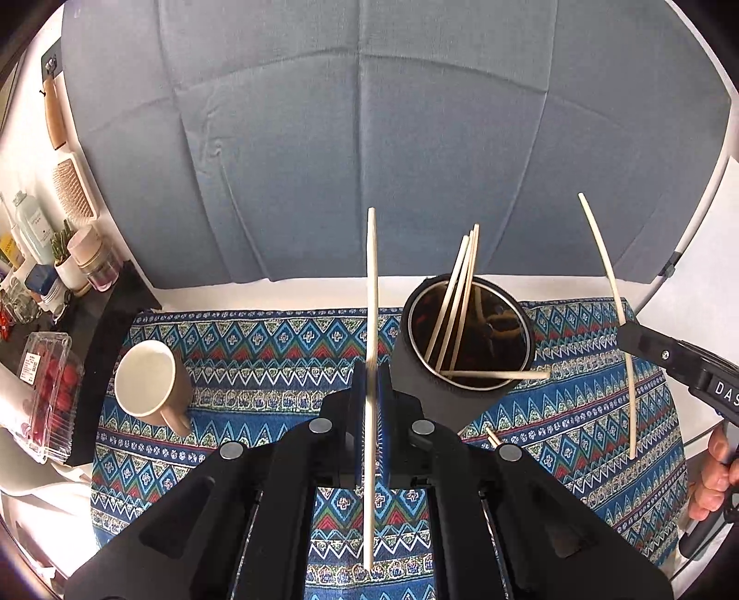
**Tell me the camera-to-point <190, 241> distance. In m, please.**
0.347 meters

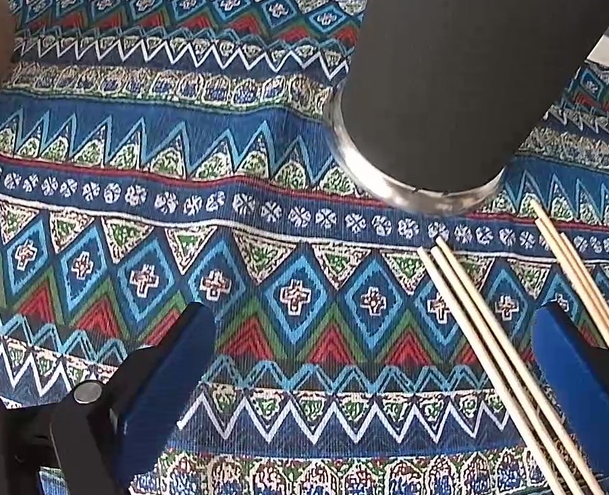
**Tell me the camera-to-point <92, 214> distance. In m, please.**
0.198 meters

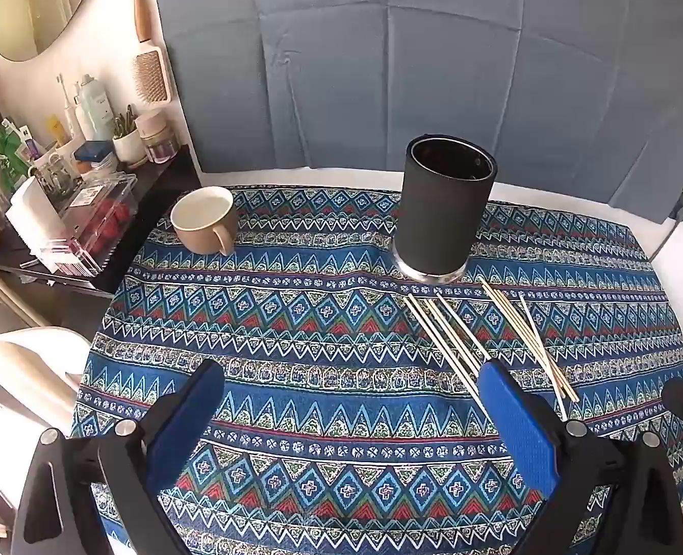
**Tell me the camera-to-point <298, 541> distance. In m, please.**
0.220 meters

